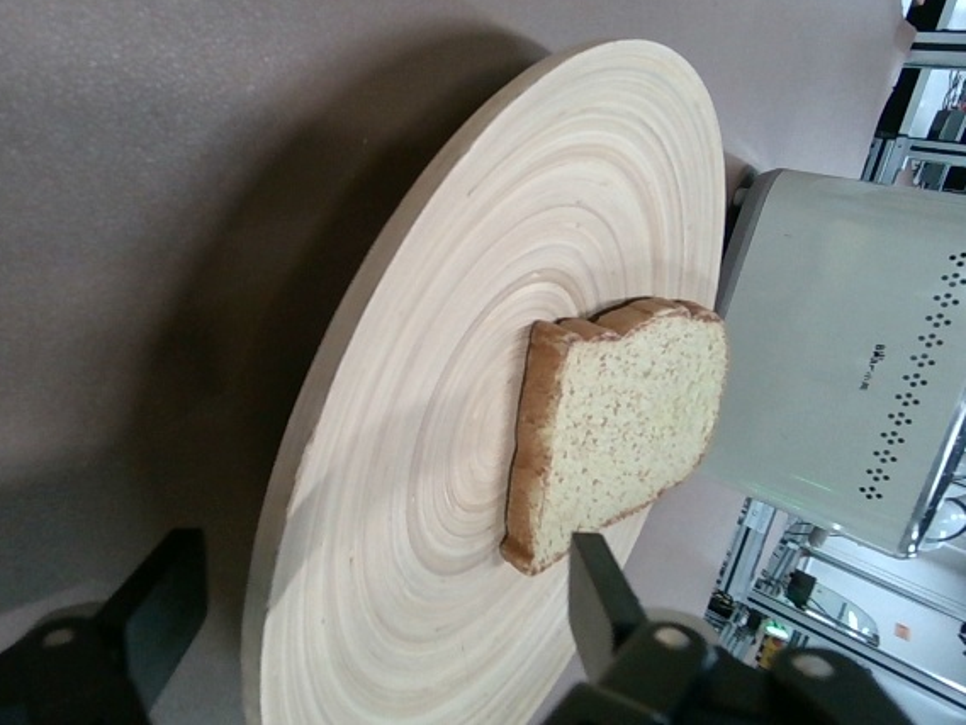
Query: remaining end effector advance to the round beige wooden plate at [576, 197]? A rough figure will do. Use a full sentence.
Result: To be level with the round beige wooden plate at [576, 197], the gripper must still advance 9 centimeters.
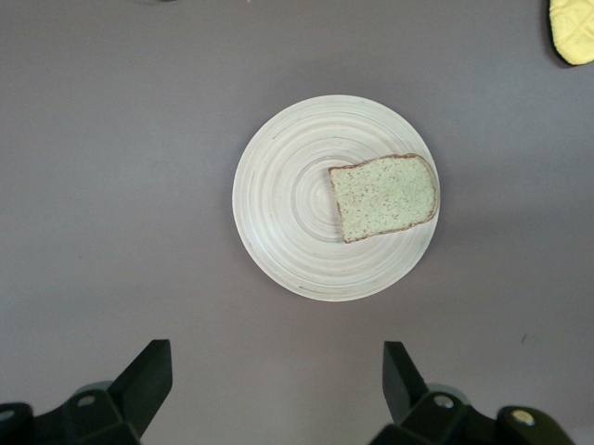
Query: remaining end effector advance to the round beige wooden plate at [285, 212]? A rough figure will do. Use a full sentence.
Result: To be level with the round beige wooden plate at [285, 212], the gripper must still advance 40 centimeters.
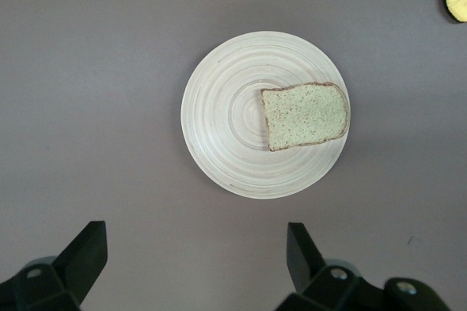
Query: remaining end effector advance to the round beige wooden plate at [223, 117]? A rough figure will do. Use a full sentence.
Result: To be level with the round beige wooden plate at [223, 117], the gripper must still advance 42 centimeters.
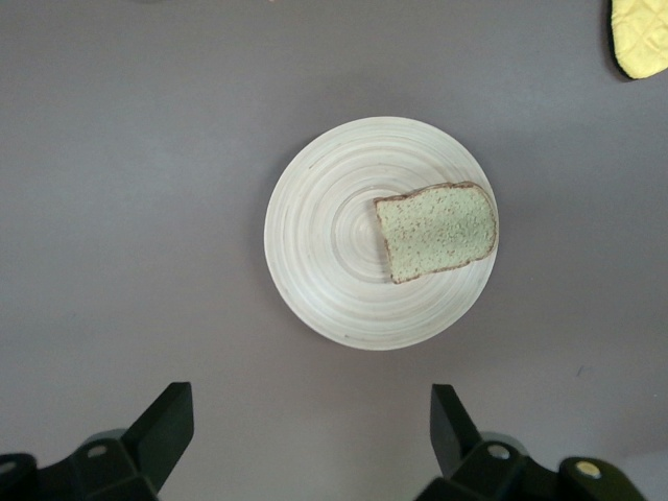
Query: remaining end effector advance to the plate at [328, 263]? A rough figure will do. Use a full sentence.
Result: To be level with the plate at [328, 263], the gripper must still advance 39 centimeters.
